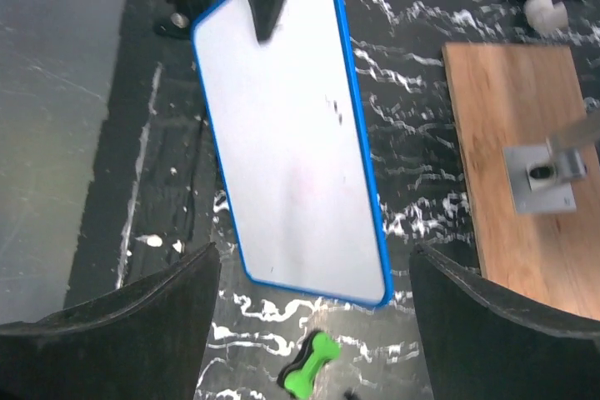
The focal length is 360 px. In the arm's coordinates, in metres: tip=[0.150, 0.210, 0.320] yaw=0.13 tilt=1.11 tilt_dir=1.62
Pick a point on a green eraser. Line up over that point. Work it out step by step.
Green eraser: pixel (320, 350)
Where the gripper would land: (274, 272)
Error right in the picture ≈ 0.056 m
Error up in the picture ≈ -0.087 m
Picture right, in the arm's axes = (cos(yaw), sin(yaw)) = (cos(0.13), sin(0.13)) = (0.992, 0.130)
Picture up, in the arm's axes = (-sin(yaw), cos(yaw)) = (-0.130, 0.992)
Move = error right · picture right + error up · picture up = 0.056 · (0.992, 0.130) + (-0.087) · (-0.130, 0.992) = (0.067, -0.079) m
New position = tip + move = (0.150, 0.210) + (0.067, -0.079) = (0.217, 0.131) m
Distance to move = √(0.067² + (-0.079)²) = 0.104 m
Already lined up (within 0.02 m)? 0.104 ≥ 0.02, so no
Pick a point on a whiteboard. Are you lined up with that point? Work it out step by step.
Whiteboard: pixel (278, 83)
Where the gripper would land: (274, 272)
Error right in the picture ≈ -0.004 m
Error up in the picture ≈ 0.157 m
Picture right, in the arm's axes = (cos(yaw), sin(yaw)) = (cos(0.13), sin(0.13)) = (0.992, 0.130)
Picture up, in the arm's axes = (-sin(yaw), cos(yaw)) = (-0.130, 0.992)
Move = error right · picture right + error up · picture up = -0.004 · (0.992, 0.130) + 0.157 · (-0.130, 0.992) = (-0.024, 0.155) m
New position = tip + move = (0.150, 0.210) + (-0.024, 0.155) = (0.126, 0.365) m
Distance to move = √((-0.024)² + 0.155²) = 0.157 m
Lined up (within 0.02 m)? 0.157 ≥ 0.02, so no
